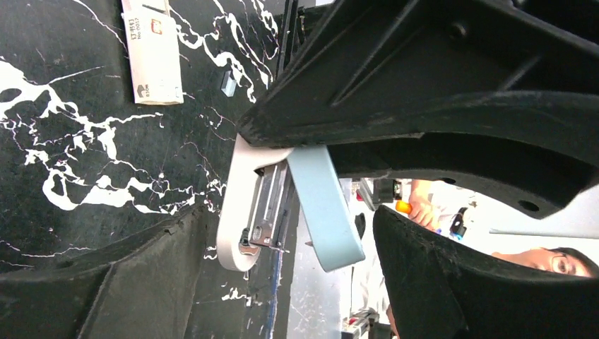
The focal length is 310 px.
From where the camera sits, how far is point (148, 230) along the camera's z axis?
106mm

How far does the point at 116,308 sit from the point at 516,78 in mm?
120

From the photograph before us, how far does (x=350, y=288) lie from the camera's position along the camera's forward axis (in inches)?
33.10

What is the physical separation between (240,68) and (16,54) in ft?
0.652

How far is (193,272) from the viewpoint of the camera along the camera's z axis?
0.129 meters

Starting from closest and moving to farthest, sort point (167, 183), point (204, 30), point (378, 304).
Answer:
1. point (167, 183)
2. point (204, 30)
3. point (378, 304)

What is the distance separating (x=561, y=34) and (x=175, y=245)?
130mm

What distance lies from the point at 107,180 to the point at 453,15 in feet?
0.614

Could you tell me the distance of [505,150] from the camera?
0.123 meters

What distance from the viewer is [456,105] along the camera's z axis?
85 mm

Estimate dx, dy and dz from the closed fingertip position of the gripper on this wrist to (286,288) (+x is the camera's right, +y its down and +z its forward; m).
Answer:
(-0.008, 0.141, 0.268)

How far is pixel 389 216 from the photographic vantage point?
4.98 inches

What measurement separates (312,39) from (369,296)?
3.473 ft

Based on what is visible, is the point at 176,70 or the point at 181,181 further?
the point at 181,181

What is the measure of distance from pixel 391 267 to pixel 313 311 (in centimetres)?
45.6

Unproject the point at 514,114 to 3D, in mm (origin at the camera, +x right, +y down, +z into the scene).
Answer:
(59, -16, 81)

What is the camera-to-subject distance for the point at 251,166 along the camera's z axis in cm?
11.6

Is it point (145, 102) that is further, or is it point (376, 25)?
point (145, 102)

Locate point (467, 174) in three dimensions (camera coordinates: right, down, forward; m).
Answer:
(0.072, 0.001, 0.125)

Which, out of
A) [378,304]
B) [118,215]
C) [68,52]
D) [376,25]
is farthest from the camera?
[378,304]

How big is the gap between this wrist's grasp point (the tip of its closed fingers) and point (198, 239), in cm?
4.4

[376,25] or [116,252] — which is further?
[376,25]

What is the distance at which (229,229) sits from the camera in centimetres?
11.4

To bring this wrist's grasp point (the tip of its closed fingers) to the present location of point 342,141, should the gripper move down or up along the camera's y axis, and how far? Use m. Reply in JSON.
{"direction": "up", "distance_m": 0.028}

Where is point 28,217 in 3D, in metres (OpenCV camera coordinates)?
(-0.124, 0.021, 0.140)

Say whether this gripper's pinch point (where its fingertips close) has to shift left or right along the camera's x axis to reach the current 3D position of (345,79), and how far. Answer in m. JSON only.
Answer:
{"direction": "right", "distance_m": 0.020}

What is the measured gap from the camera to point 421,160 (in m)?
0.130
